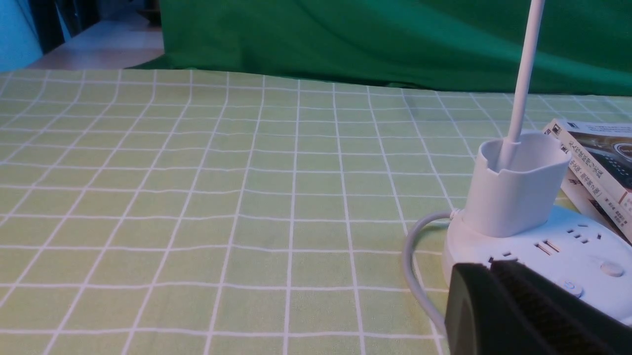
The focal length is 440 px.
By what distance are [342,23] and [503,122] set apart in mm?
242

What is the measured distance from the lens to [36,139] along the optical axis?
494 millimetres

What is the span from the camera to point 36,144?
0.484 meters

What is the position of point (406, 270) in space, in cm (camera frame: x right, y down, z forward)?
(6.5, 6.4, 32.7)

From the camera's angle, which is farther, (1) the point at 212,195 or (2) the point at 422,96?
(2) the point at 422,96

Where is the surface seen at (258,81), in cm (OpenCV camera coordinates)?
(-8.3, -14.2, 62.1)

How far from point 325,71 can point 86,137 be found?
319 mm

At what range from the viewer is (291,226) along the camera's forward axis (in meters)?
0.376

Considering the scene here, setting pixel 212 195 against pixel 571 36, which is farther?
pixel 571 36

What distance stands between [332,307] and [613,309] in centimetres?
17.2

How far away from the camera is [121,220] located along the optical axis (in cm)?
38.0

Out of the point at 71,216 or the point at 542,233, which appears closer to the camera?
the point at 542,233

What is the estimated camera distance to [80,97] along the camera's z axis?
58.0 centimetres

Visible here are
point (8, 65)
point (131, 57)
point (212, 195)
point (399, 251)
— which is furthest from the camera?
point (8, 65)

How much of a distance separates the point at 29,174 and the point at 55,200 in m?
0.063

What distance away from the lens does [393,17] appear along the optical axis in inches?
22.86

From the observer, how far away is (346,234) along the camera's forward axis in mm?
369

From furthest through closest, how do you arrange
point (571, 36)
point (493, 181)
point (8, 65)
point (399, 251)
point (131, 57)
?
1. point (8, 65)
2. point (131, 57)
3. point (571, 36)
4. point (399, 251)
5. point (493, 181)

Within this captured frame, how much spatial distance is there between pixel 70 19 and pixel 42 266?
926 millimetres

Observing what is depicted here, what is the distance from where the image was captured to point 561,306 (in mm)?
92

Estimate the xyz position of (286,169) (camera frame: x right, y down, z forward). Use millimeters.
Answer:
(-32, -14, 453)

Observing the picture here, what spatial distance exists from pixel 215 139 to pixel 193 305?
0.787 ft

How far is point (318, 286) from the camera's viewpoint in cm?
32.1
